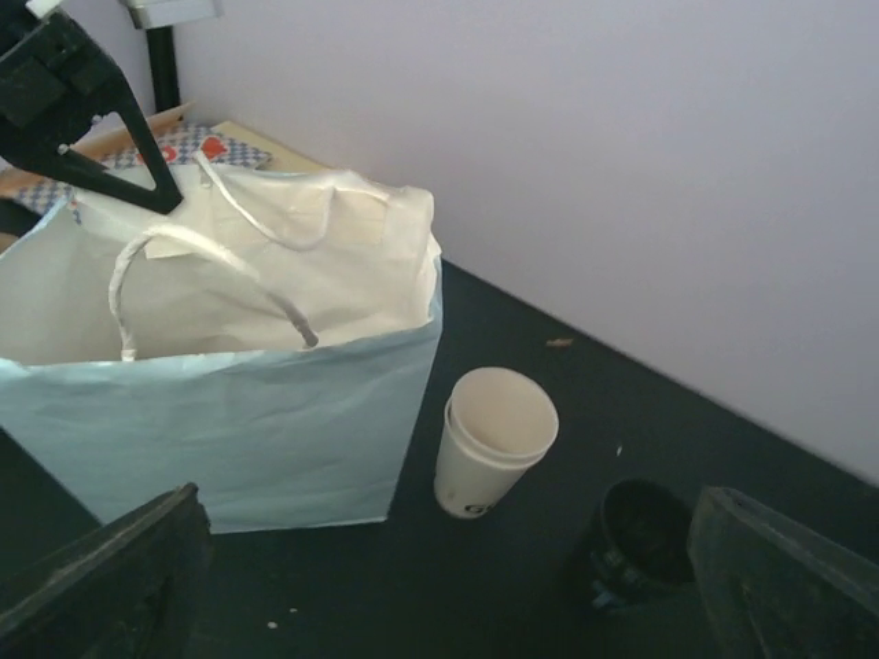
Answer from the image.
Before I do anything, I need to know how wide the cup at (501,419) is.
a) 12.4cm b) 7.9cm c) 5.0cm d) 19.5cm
b
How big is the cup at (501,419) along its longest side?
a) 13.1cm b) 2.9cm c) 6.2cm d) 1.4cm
a
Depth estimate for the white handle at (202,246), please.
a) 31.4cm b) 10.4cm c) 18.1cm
a
